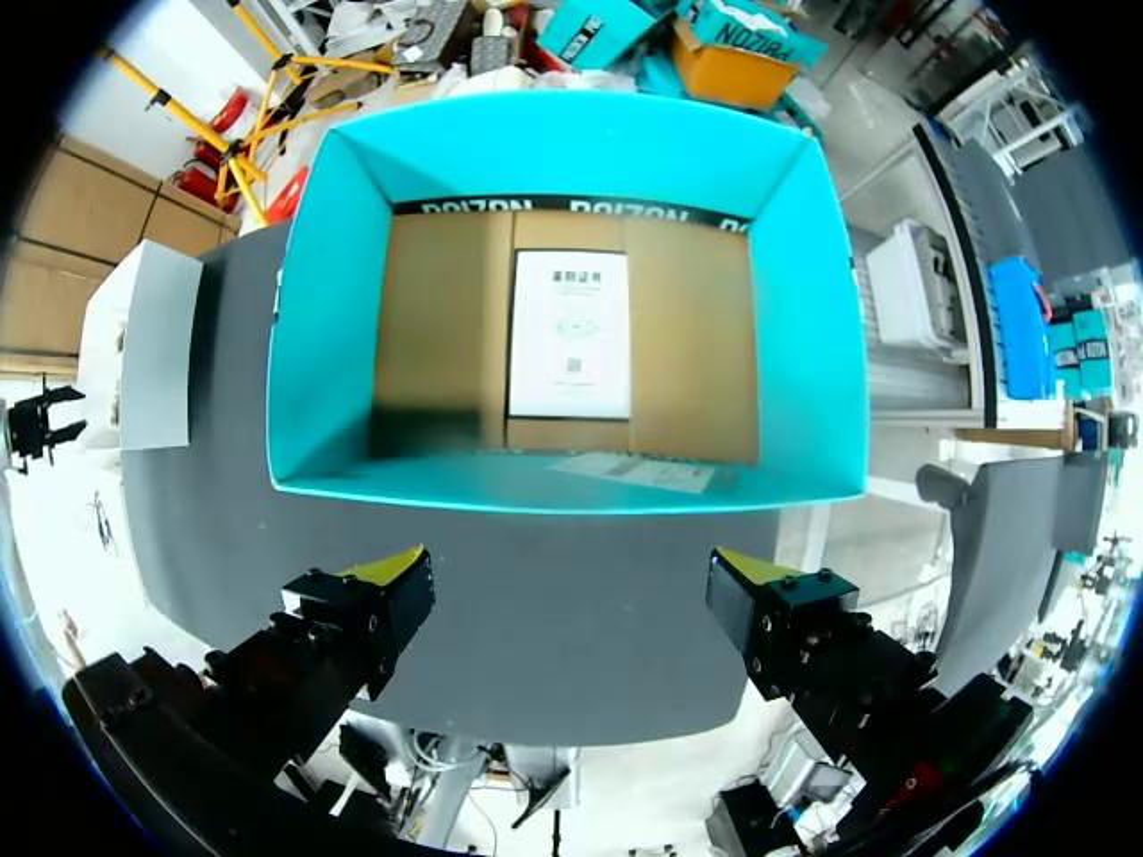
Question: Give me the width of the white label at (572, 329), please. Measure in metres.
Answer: About 0.111 m

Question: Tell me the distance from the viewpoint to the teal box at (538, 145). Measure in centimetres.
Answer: About 24.9 cm

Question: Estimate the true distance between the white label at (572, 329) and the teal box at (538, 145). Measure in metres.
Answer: About 0.174 m

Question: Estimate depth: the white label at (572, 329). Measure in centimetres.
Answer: About 34.6 cm

